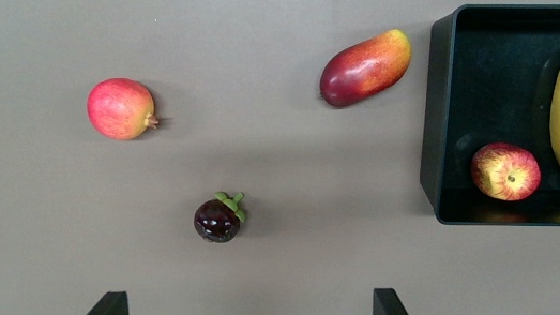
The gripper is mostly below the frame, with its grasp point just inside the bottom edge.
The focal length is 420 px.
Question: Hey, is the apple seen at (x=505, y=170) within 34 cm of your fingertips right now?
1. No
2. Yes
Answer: 1

